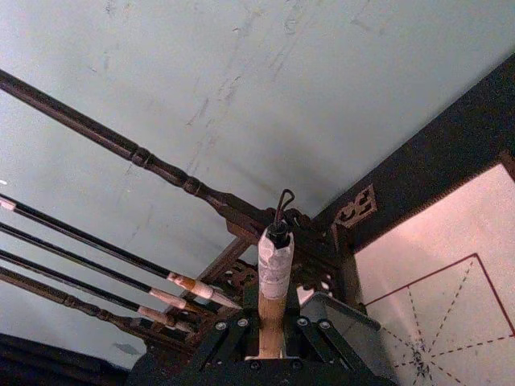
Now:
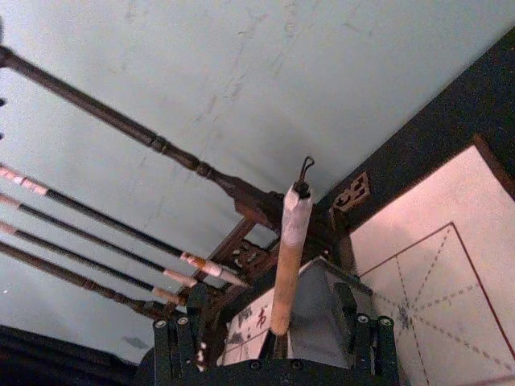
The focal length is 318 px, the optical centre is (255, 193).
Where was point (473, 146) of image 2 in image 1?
[500, 165]
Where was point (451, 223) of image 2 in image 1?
[475, 254]
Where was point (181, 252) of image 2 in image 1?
[168, 272]
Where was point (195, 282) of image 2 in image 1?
[184, 303]
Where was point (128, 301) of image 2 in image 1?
[113, 319]
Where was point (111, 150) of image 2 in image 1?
[94, 155]
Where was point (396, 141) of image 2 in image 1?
[406, 152]
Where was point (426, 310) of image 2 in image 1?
[447, 356]
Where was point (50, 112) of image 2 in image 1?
[25, 114]
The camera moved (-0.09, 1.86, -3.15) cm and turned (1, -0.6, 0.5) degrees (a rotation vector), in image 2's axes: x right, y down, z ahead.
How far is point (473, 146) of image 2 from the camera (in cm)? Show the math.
Match in image 1: (500, 165)
Lens distortion: small
Corrected for the turn = (500, 165) rotated by (-1, 0.6, -0.5) degrees = (505, 168)
Shift in x = 505 − 473 = 32 px
Pixels from centre = 505 − 255 = 250 px
Depth = (focal length × move right − pixels from centre × move ahead) ÷ shift = (318 × (-0.09) − 250 × (-3.15)) ÷ 32 = (-28.62 − (-787.5)) ÷ 32 = 758.88 ÷ 32 = 23.7 cm
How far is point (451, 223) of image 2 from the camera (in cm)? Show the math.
Match in image 1: (475, 254)
Lens distortion: small
Corrected for the turn = (475, 254) rotated by (-1, 0.6, -0.5) degrees = (481, 258)
Shift in y = 258 − 223 = 35 px
Pixels from centre = 258 − 193 = 65 px
Depth = (focal length × move down − pixels from centre × move ahead) ÷ shift = (318 × 1.86 − 65 × (-3.15)) ÷ 35 = (591.48 − (-204.75)) ÷ 35 = 796.23 ÷ 35 = 22.7 cm
